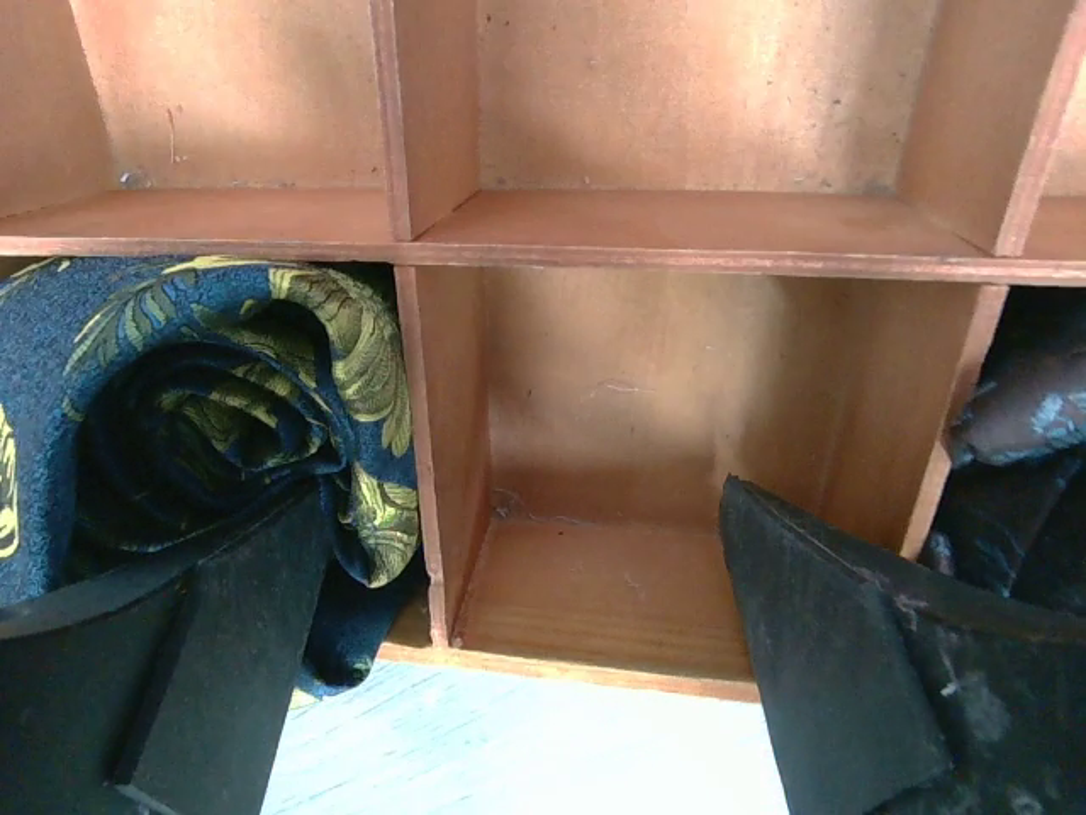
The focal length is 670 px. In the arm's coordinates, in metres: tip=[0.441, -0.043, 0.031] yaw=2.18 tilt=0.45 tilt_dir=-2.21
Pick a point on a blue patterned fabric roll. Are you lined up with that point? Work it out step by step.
Blue patterned fabric roll: pixel (179, 391)
Spot straight below the gripper: (536, 456)
Error right in the picture ≈ -0.058 m
Error up in the picture ≈ 0.034 m
Picture right, in the arm's axes = (cos(yaw), sin(yaw)) = (cos(2.18), sin(2.18)) = (-0.572, 0.820)
Picture up, in the arm's axes = (-sin(yaw), cos(yaw)) = (-0.820, -0.572)
Move = error right * picture right + error up * picture up = -0.058 * (-0.572, 0.820) + 0.034 * (-0.820, -0.572) = (0.005, -0.067) m
Goal = tip + move = (0.441, -0.043) + (0.005, -0.067) = (0.446, -0.110) m
Distance to move = sqrt(0.005^2 + (-0.067)^2) = 0.067 m
Lined up (within 0.02 m)? 0.067 >= 0.02, so no
